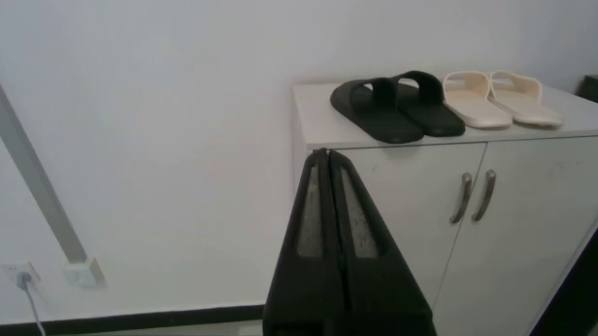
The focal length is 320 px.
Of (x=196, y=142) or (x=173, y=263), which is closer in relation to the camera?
(x=196, y=142)

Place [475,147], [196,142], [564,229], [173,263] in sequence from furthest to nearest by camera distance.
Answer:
[173,263] → [196,142] → [564,229] → [475,147]

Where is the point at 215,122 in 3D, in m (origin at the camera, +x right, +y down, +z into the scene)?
(-0.154, -0.083, 0.588)

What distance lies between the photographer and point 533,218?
0.46 meters

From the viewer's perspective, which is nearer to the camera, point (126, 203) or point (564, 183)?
point (564, 183)

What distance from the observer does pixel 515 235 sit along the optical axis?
47.1 centimetres

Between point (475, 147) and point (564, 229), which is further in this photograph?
point (564, 229)

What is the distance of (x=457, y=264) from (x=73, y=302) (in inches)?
34.19

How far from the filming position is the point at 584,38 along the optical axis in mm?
603

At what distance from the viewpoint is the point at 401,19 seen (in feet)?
1.79

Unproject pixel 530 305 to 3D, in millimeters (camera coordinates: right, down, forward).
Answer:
(425, 253, 568)

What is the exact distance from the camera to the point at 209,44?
1.725 feet

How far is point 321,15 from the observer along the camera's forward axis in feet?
1.73

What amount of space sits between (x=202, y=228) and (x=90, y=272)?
271 mm

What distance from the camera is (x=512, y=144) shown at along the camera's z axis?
0.39m

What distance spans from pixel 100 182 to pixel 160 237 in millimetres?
170

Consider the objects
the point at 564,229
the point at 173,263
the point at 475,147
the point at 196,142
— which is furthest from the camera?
the point at 173,263

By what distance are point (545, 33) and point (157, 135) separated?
74.7 cm

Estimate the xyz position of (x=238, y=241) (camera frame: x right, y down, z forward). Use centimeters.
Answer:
(-14.0, 16.8, 72.4)

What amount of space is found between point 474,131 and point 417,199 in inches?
4.27

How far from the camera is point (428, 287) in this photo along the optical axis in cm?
51.7

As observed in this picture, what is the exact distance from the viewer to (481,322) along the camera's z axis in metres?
0.59

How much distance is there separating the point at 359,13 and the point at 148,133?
43.0cm
